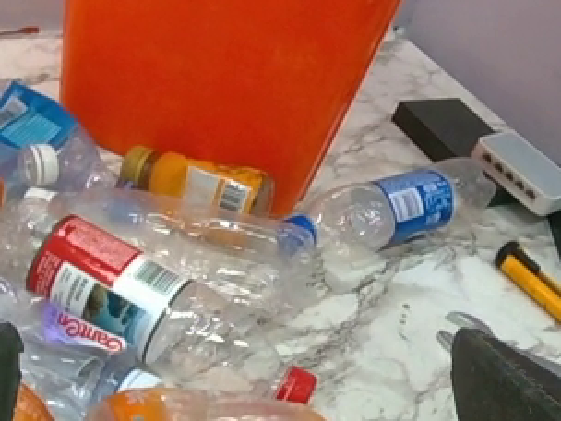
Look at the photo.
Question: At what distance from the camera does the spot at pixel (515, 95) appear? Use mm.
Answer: 959

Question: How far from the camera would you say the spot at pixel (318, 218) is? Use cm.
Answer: 59.7

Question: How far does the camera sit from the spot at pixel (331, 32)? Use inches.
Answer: 20.5

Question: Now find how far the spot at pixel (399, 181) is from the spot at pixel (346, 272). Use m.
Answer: 0.095

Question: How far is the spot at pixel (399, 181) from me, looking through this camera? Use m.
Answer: 0.636

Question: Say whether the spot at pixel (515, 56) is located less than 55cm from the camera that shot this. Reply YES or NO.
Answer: NO

